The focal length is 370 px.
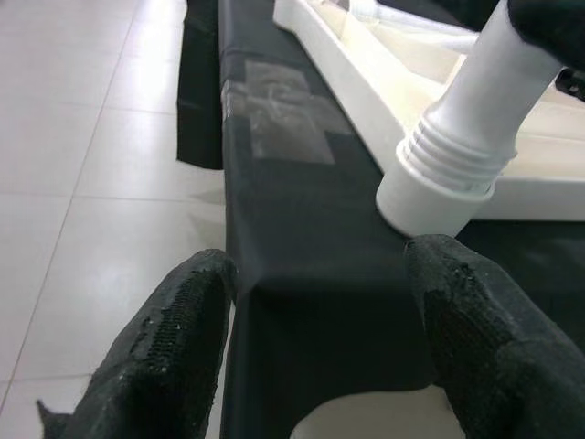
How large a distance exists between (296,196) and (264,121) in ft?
0.32

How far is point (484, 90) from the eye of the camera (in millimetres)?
167

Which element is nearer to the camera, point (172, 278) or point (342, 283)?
point (172, 278)

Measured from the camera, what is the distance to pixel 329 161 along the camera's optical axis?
27.2 centimetres

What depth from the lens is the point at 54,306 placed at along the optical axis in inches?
31.70

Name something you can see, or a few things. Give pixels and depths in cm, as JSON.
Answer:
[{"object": "threaded corner socket", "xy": [423, 203], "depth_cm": 19.8}]

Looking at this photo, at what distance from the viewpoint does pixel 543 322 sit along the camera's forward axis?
2.42 inches

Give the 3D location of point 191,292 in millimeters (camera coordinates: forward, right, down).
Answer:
(75, -21, 15)

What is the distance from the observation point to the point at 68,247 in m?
0.89

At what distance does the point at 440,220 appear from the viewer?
202mm

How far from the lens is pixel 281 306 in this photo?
17.9cm

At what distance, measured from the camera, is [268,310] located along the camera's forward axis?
17.9 cm

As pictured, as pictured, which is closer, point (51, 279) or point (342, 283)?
point (342, 283)

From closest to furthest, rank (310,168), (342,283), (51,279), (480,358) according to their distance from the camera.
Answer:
(480,358)
(342,283)
(310,168)
(51,279)

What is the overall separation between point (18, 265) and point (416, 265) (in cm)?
100.8

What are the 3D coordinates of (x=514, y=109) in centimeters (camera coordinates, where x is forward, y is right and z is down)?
(16.8, 10.1, -5.1)

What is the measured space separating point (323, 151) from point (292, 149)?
0.02 meters

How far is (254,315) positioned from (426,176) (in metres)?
0.11
